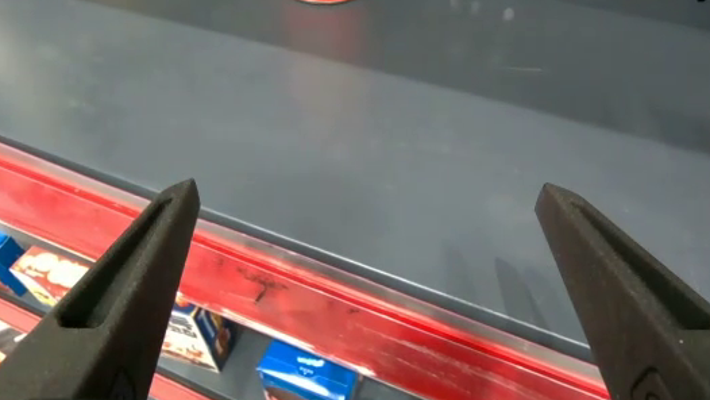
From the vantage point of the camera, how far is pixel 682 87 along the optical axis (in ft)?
0.839

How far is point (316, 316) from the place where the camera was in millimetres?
176

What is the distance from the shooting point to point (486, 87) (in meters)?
0.248

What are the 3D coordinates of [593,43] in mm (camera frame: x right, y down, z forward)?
(149, -98, 287)

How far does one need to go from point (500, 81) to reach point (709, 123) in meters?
0.105

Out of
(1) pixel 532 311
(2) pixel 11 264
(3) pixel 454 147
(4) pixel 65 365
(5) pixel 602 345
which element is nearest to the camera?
(4) pixel 65 365

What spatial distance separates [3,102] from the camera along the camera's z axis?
22.4 centimetres

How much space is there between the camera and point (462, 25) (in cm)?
29.2

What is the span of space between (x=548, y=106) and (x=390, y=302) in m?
0.146

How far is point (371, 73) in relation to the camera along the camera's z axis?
0.253 metres

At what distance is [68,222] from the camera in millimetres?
203

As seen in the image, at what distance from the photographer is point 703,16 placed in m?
0.336

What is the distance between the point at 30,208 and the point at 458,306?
0.663 ft

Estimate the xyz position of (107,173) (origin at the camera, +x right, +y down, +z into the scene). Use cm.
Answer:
(-11.2, -1.2, 19.8)

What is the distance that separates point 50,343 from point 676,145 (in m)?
0.261

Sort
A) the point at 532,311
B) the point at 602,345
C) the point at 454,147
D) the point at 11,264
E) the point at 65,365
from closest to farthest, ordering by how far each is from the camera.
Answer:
the point at 65,365
the point at 602,345
the point at 532,311
the point at 454,147
the point at 11,264

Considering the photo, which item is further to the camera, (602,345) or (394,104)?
(394,104)

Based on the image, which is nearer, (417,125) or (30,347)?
(30,347)

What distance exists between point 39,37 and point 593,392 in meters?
0.333

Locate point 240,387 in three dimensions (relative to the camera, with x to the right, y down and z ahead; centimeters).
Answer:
(-13.2, 21.4, 50.3)

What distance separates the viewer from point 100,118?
0.220 metres

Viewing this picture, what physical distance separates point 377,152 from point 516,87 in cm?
9.4

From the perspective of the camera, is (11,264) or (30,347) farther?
(11,264)
